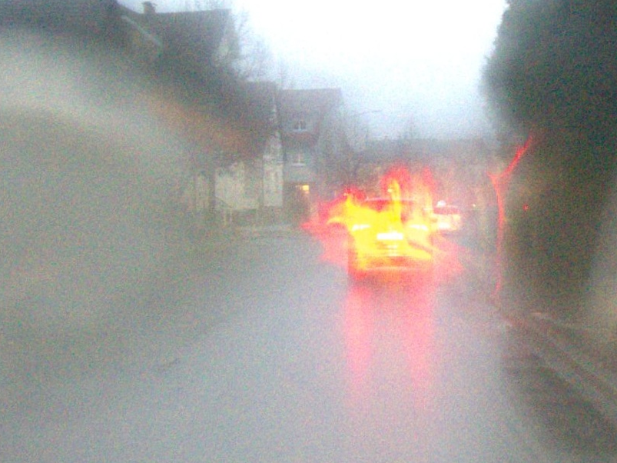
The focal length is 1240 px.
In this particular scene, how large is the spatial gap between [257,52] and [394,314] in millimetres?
29111

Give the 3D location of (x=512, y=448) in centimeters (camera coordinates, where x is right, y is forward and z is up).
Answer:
(125, 762, -127)

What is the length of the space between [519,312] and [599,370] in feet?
19.3

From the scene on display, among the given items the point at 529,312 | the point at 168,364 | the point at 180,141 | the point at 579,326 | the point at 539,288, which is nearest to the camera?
the point at 168,364

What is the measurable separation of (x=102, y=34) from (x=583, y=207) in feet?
54.3

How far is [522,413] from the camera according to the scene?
898 cm

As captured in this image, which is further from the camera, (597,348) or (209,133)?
(209,133)

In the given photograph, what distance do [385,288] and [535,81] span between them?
16.4ft

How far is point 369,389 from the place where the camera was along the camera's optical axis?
401 inches

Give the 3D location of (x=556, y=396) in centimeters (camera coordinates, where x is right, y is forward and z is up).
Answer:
(193, 959, -122)

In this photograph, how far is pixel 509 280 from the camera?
21976 mm

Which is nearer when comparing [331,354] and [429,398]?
[429,398]

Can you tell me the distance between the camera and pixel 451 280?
989 inches

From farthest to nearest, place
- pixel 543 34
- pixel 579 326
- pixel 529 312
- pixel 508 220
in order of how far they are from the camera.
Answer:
pixel 508 220 > pixel 543 34 > pixel 529 312 > pixel 579 326

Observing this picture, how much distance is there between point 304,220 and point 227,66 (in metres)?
13.7

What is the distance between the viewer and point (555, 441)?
7.79m

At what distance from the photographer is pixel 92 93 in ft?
123

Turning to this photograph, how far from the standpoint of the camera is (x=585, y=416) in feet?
28.5

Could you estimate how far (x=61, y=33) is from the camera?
121 feet

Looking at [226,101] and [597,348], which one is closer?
[597,348]

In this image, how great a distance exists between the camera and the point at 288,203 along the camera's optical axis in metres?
64.9

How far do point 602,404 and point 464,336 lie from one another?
4.16 metres

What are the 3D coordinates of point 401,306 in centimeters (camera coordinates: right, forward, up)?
(189, 2516, -145)
